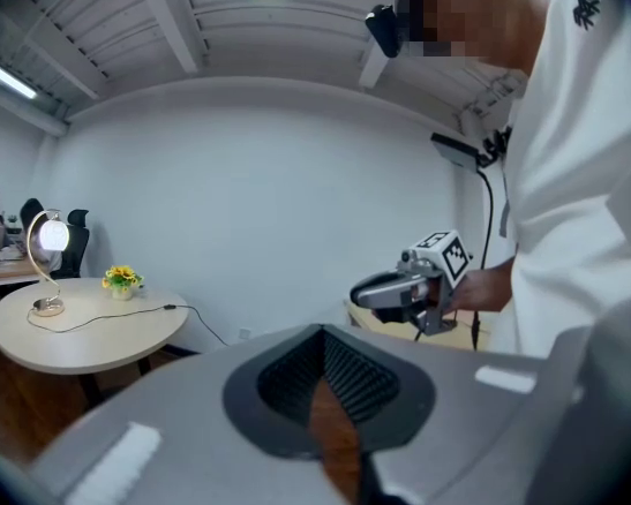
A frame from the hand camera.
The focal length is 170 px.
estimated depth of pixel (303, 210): 49.1 in.
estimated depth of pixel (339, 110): 47.4 in.
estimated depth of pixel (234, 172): 45.5 in.
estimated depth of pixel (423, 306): 8.8 in.
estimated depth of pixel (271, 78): 41.8 in.
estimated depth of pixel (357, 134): 48.8 in.
